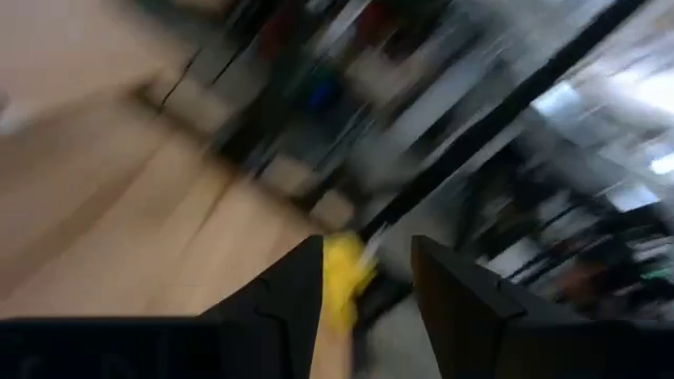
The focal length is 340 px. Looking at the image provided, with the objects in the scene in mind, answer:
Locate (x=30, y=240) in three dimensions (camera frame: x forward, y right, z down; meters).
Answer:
(0.367, -0.336, 0.052)

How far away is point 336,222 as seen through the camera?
864 millimetres

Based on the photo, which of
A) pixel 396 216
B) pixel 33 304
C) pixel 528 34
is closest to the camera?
pixel 33 304

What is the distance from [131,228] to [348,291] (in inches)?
15.54

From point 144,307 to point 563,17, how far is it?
3.546 m

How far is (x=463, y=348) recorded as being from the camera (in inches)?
2.77

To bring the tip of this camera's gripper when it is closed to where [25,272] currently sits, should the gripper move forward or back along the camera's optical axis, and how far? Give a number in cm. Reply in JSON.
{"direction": "forward", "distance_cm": 23.6}

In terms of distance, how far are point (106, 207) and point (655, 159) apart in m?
3.803

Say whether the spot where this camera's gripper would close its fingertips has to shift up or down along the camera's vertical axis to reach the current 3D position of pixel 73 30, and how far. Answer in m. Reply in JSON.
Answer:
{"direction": "up", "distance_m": 0.217}

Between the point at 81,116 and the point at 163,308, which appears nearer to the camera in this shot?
the point at 163,308

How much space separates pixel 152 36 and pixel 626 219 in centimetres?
339.1

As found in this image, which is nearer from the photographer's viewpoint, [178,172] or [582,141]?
[178,172]

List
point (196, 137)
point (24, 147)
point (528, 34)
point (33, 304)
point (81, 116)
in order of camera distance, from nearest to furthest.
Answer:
point (33, 304), point (24, 147), point (81, 116), point (196, 137), point (528, 34)

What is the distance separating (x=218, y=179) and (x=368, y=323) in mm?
429

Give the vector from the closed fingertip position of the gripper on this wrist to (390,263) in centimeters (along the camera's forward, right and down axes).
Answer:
(75.9, 11.9, 16.1)

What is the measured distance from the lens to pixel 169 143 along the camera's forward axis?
25.26 inches

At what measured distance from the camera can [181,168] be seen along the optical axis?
0.618m

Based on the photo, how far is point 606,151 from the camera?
9.590ft

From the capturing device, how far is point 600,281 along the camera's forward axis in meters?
2.687

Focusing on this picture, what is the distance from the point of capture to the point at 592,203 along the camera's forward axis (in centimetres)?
277.4

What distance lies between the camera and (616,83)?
9.444 feet

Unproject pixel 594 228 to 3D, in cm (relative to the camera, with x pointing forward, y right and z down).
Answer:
(274.3, 207.2, 29.2)

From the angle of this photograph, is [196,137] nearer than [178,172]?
No

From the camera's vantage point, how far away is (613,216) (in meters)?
2.716

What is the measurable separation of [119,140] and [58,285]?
0.278 m

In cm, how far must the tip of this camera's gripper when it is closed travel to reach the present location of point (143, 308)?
40.3

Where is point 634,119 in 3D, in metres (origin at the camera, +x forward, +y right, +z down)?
(2.882, 2.520, -0.629)
